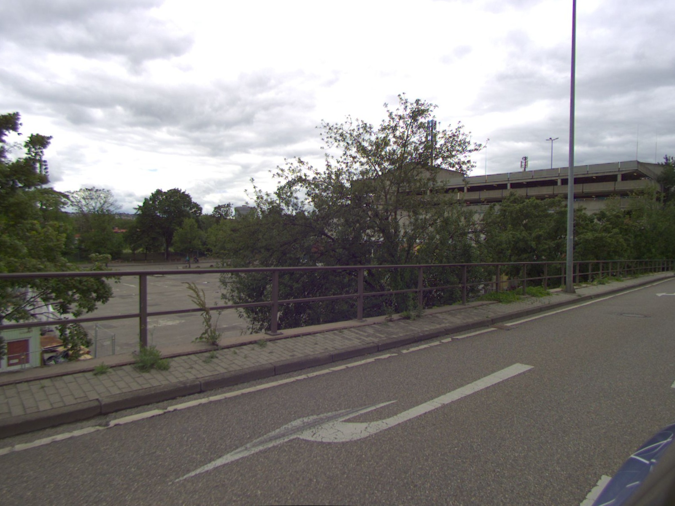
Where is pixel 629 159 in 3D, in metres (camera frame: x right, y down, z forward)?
(42.56, -13.28, 64.53)

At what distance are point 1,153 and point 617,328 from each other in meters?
11.4

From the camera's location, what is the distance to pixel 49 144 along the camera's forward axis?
490 centimetres

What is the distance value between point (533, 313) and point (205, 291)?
8.66 m

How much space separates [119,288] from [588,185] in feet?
223

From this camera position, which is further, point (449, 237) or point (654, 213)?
point (654, 213)

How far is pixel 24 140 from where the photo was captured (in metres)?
4.74

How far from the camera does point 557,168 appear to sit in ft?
233

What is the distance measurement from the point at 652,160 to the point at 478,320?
287ft

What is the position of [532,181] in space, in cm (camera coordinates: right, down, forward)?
(3614, -1295, 8073)

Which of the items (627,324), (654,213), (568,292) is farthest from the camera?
(654,213)

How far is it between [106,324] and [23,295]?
89.5 ft

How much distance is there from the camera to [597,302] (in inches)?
536

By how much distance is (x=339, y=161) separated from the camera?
42.3 feet

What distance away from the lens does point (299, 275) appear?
10.2m

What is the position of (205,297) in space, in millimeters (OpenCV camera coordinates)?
(-1788, 569, 5538)

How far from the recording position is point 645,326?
30.2 ft

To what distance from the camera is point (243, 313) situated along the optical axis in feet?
32.4

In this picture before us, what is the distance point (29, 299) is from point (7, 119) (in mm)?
2549

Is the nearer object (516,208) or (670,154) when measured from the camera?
(516,208)

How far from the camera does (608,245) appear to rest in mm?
25065

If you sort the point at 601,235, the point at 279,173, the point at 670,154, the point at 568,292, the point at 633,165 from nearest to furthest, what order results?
the point at 279,173
the point at 568,292
the point at 601,235
the point at 633,165
the point at 670,154

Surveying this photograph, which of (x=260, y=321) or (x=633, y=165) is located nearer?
(x=260, y=321)
